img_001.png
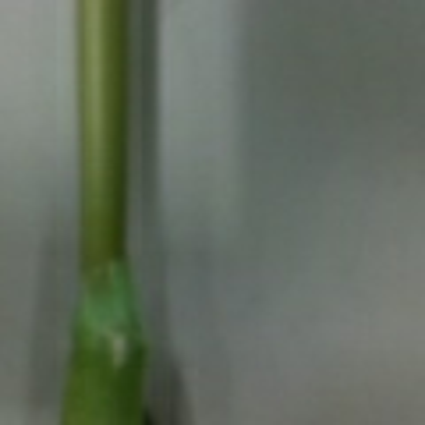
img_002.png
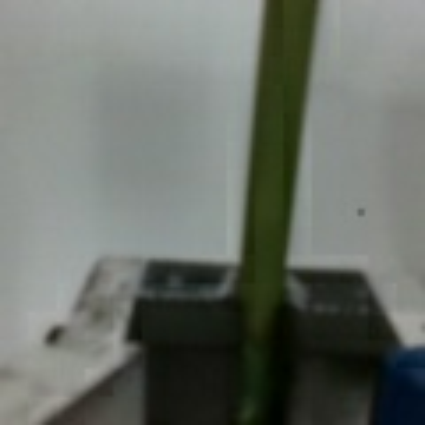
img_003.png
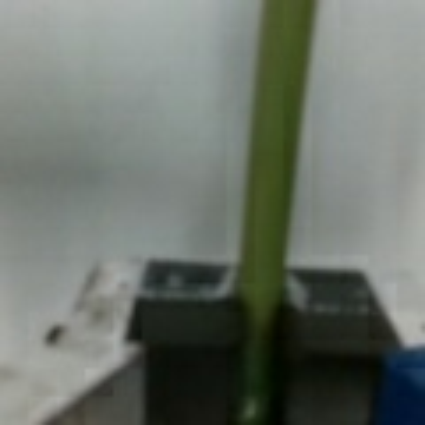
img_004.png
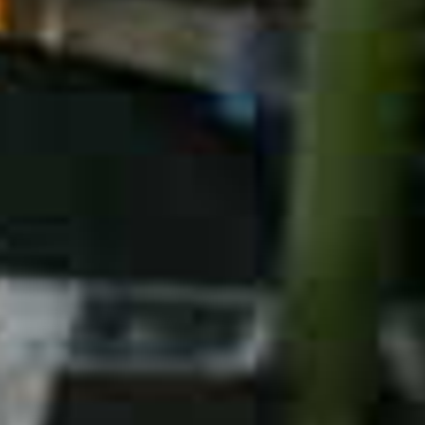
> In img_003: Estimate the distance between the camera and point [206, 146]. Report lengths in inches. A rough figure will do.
5 inches
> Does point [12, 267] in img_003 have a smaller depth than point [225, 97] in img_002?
yes
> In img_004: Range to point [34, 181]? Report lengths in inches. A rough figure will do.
41 inches
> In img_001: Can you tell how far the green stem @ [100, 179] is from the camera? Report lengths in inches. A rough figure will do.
2 inches
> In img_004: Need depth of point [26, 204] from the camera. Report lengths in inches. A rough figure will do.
40 inches
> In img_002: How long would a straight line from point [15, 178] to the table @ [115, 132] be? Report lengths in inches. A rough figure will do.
2 inches
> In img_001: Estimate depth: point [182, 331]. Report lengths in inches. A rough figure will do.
3 inches
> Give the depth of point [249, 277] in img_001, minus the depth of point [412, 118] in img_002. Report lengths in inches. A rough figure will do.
-8 inches
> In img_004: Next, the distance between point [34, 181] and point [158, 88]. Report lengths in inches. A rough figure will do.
6 inches
